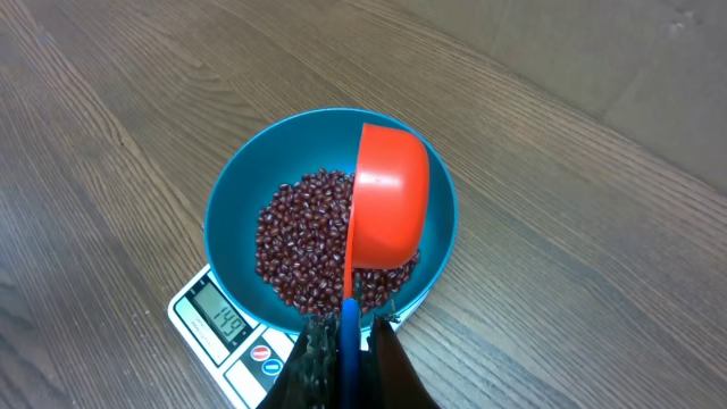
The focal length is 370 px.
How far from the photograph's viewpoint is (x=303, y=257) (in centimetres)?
28.2

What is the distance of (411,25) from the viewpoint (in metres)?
0.486

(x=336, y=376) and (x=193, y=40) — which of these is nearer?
(x=336, y=376)

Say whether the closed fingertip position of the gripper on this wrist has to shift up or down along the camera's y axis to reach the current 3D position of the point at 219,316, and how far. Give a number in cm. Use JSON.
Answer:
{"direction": "down", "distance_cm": 5.8}

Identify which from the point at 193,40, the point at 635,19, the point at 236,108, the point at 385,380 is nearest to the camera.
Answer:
the point at 385,380

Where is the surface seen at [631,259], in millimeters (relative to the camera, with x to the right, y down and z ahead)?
(238, 50, 322)

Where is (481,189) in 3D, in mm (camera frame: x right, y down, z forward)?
(119, -14, 363)

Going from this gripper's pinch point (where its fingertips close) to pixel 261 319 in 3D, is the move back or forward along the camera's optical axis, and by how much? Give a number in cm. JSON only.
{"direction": "forward", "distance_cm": 11.8}

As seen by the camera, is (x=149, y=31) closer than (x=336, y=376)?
No

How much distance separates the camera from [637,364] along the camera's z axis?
0.927ft

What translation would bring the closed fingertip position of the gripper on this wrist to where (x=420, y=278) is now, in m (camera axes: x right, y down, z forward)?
(0.043, 0.019, 0.165)

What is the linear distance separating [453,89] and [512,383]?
1.013ft

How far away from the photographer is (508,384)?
0.921 feet

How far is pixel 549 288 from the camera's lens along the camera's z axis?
31.4cm

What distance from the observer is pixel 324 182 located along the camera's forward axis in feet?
1.036

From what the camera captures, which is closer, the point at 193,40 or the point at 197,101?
the point at 197,101

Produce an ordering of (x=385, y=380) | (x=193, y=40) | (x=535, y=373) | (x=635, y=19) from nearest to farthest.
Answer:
(x=385, y=380) → (x=535, y=373) → (x=635, y=19) → (x=193, y=40)

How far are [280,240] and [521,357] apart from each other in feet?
0.696

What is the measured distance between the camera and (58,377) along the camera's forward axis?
0.986ft

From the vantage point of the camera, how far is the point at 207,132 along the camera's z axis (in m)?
0.415

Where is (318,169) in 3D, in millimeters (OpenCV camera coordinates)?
(-37, -29, 323)

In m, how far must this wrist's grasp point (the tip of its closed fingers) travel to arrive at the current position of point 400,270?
0.186

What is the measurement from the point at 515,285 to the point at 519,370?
0.068 m

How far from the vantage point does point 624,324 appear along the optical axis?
0.974 feet

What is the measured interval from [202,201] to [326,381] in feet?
1.140

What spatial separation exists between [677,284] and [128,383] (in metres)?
0.462

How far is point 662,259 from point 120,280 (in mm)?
487
